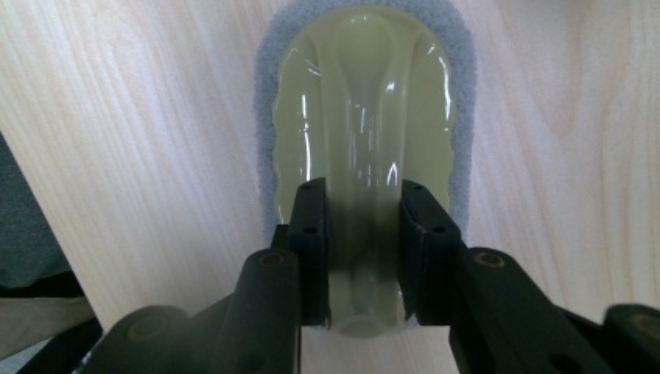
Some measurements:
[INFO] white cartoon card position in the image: Can't see any white cartoon card.
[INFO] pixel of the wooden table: column 140, row 141
